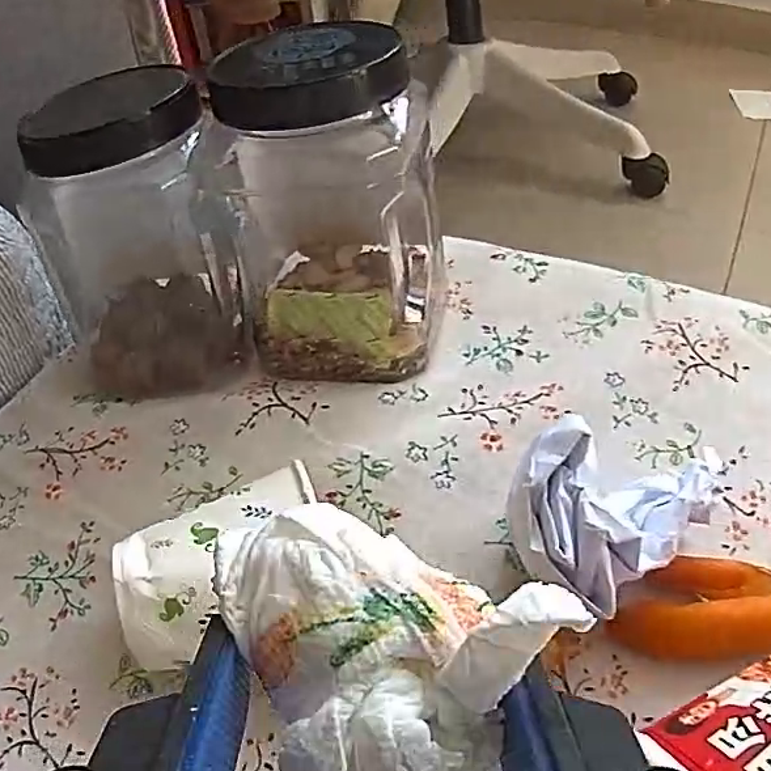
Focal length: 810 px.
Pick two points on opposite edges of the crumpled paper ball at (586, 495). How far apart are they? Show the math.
Physical size ~ 6.4 cm
Opposite edges: (523, 458), (677, 549)
Size in pixels = sqrt((677 - 523)**2 + (549 - 458)**2) = 179 px
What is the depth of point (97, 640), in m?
0.32
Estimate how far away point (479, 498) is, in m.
0.34
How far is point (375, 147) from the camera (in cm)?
33.6
